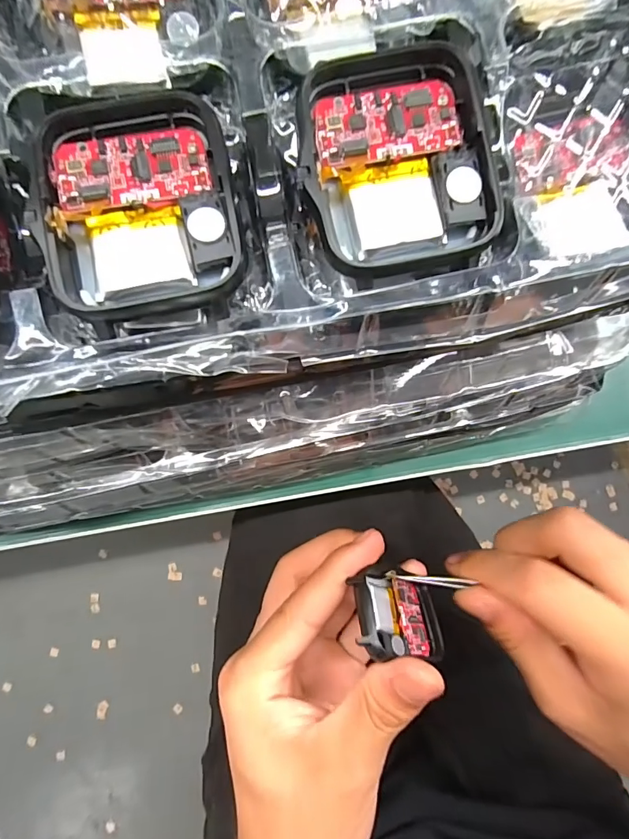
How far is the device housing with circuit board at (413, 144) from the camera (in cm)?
9.4
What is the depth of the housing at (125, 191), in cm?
8.9
